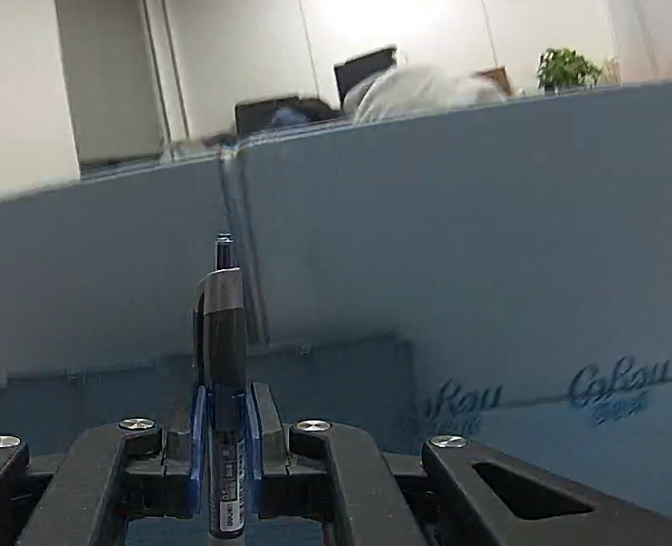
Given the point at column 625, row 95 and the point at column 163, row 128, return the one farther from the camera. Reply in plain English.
I'd go with the point at column 163, row 128.
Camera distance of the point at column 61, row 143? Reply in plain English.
Roughly 2.93 m.
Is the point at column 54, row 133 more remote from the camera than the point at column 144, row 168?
Yes
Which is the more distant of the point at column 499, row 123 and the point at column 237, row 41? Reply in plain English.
The point at column 237, row 41 is deeper.
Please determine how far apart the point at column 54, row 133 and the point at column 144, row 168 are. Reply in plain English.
2.96 m or so.
